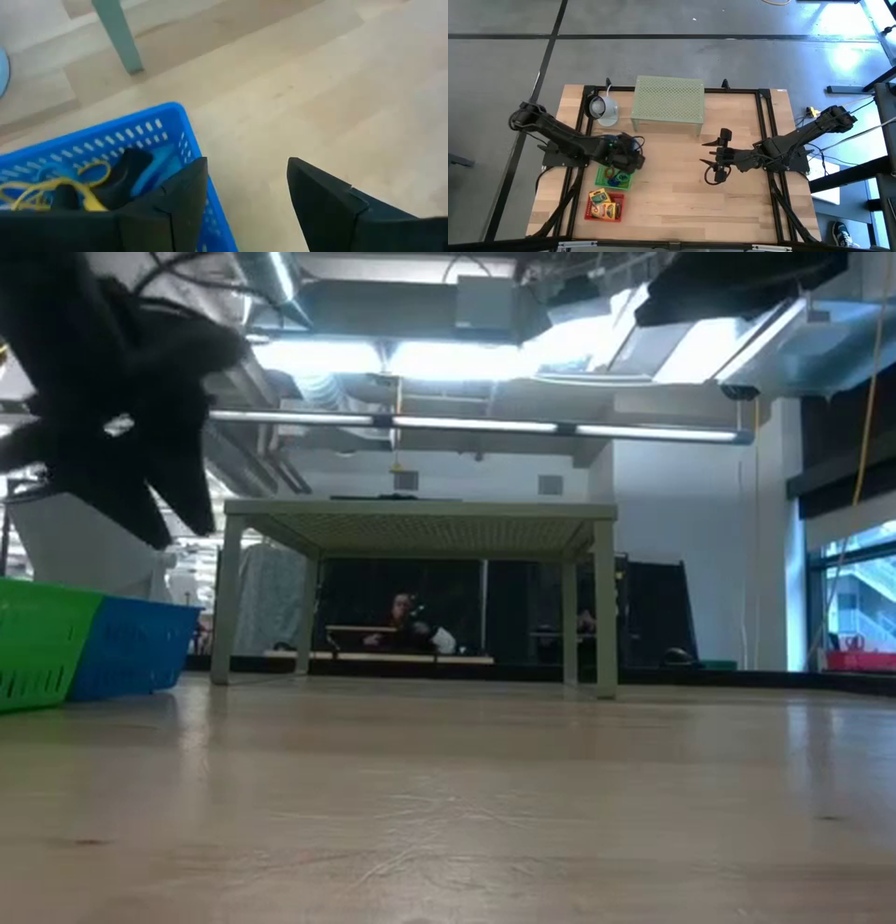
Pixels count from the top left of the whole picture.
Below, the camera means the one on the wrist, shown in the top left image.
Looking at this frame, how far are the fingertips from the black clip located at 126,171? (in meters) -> around 0.098 m
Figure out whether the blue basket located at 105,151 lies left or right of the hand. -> left
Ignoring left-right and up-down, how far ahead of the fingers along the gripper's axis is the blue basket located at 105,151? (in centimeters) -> around 5.5 cm
